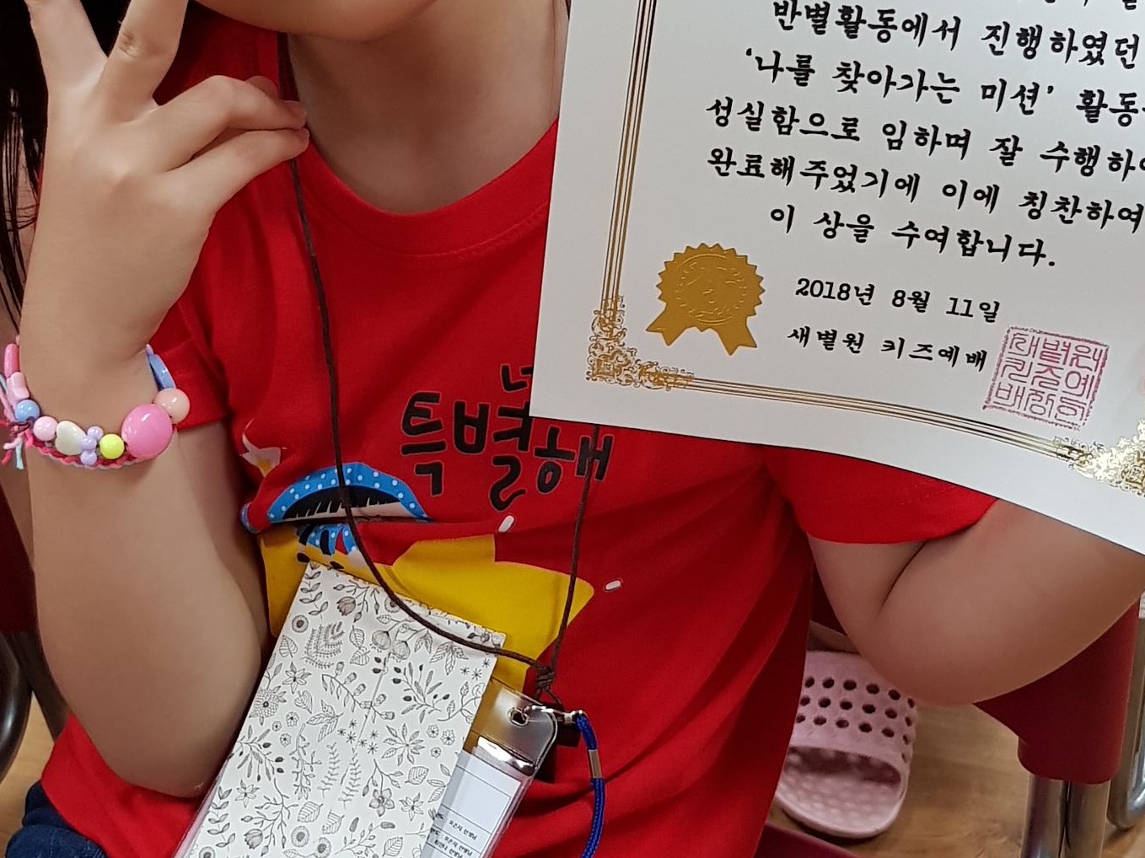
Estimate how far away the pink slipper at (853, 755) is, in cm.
155.1
